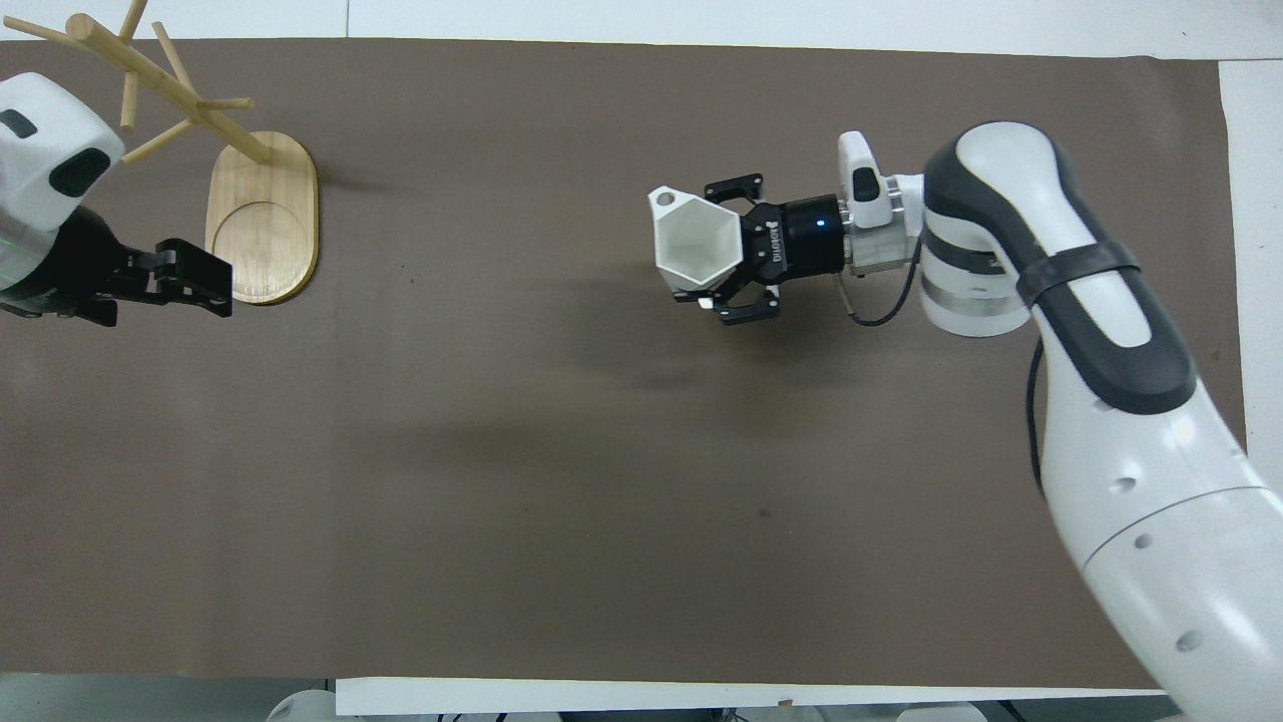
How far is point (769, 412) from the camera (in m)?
0.848
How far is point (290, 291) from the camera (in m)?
0.843
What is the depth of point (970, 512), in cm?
84.0
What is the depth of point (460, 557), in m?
0.836
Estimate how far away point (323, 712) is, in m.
0.880
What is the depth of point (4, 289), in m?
0.387
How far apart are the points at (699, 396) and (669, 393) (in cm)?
3.7
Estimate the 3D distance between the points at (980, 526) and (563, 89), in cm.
75.9
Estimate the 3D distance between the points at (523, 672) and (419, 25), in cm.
82.6
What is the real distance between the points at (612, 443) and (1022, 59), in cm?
72.5
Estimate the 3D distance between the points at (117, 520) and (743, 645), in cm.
77.9
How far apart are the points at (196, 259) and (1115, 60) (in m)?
1.058
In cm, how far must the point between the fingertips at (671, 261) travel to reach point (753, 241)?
8.5
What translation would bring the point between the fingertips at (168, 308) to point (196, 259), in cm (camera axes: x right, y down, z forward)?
8.2, -2.5, -9.2
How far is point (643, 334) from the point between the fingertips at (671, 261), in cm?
17.1
